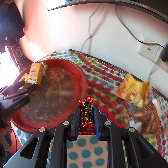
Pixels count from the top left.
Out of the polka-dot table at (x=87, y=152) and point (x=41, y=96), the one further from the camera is point (x=41, y=96).
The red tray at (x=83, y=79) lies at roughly 268 mm from the camera.
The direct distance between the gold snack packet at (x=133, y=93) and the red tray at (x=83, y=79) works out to 182 mm.
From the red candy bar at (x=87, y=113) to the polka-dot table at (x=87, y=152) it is 138 mm.
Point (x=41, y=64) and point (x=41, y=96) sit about 129 mm from each other.
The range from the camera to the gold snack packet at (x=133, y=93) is 234 mm.
